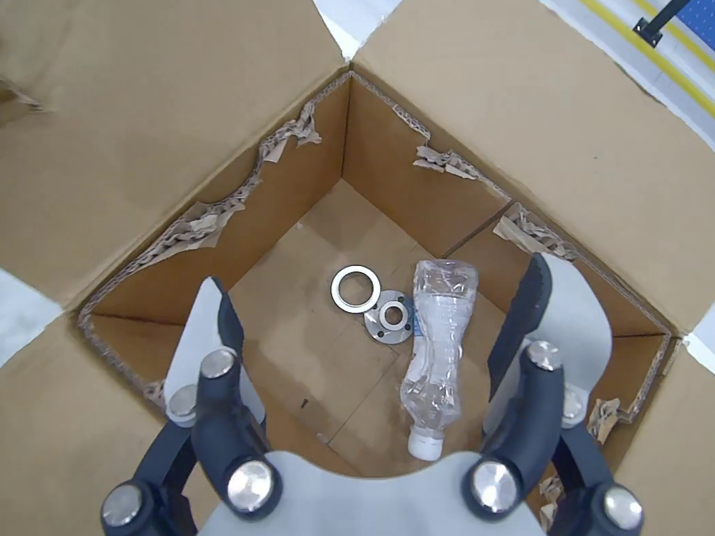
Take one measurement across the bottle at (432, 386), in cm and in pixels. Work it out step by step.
True size ≈ 18.0 cm
Edges: (424, 459), (448, 259)
Size in the image = √((448 - 424)² + (459 - 259)²) = 201 px
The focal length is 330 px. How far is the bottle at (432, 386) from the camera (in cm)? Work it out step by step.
Depth = focal length × true size / size in the image = 330 × 18.0 / 201 = 29.6 cm
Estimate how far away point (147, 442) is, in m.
0.16
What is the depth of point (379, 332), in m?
0.34
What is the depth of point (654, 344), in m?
0.22
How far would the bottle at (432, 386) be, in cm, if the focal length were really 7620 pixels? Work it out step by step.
Depth = focal length × true size / size in the image = 7620 × 18.0 / 201 = 682.4 cm
